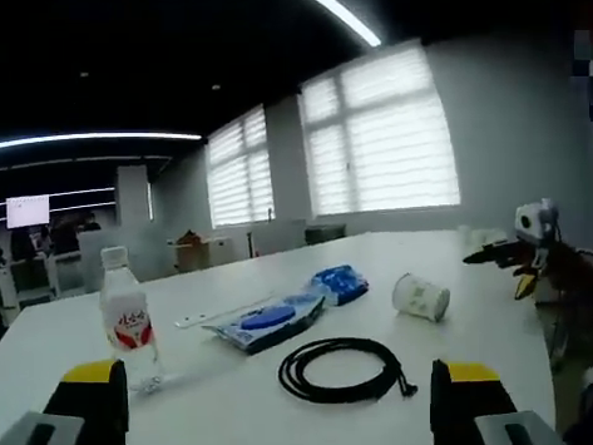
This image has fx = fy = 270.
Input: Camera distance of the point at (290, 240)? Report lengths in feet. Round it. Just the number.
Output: 7
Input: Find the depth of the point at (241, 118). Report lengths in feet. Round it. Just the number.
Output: 13
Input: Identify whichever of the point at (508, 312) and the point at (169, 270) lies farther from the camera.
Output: point at (169, 270)
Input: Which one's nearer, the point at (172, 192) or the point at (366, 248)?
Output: point at (366, 248)
